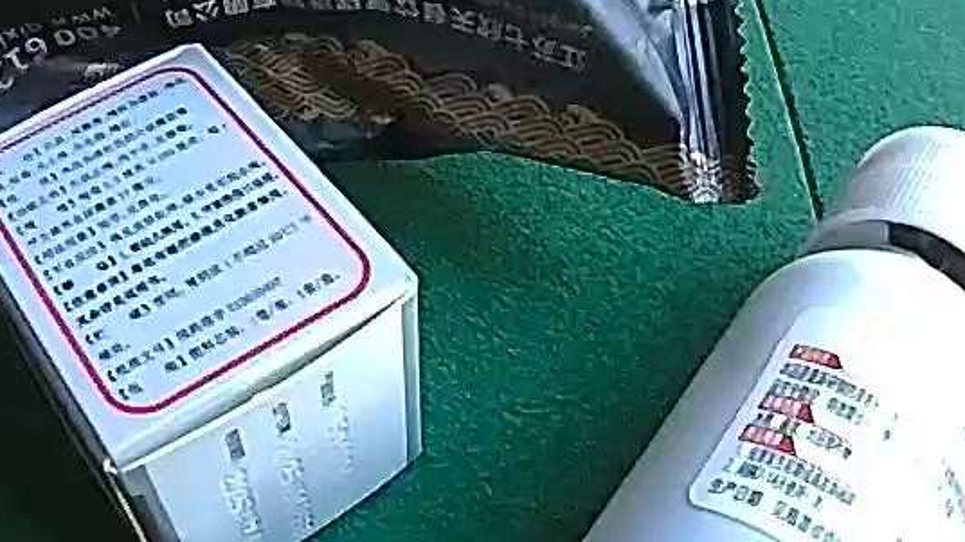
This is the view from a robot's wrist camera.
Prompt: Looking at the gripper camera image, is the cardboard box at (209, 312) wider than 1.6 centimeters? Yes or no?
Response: yes

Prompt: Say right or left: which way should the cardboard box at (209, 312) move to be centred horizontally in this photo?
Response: right

